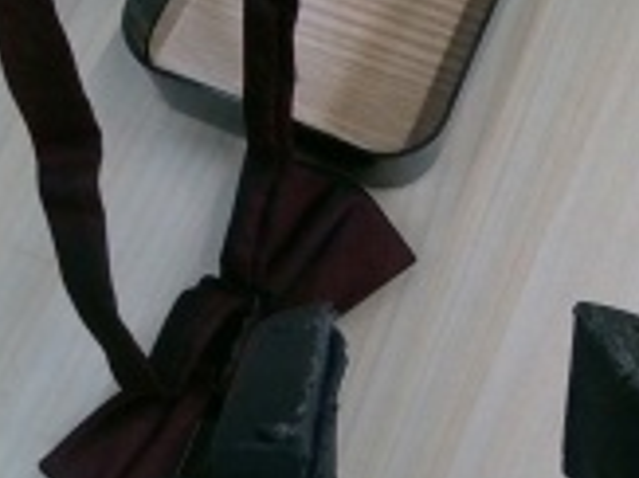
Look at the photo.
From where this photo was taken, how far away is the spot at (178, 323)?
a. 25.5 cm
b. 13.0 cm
a. 25.5 cm
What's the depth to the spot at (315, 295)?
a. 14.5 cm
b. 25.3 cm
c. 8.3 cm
b. 25.3 cm
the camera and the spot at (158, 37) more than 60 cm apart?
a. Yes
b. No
b. No
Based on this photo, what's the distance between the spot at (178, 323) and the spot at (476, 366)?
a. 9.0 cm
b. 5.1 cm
a. 9.0 cm
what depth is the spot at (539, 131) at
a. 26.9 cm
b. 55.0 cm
a. 26.9 cm
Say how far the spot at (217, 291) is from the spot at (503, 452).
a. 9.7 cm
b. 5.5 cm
a. 9.7 cm
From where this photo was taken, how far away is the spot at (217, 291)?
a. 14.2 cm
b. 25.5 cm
b. 25.5 cm
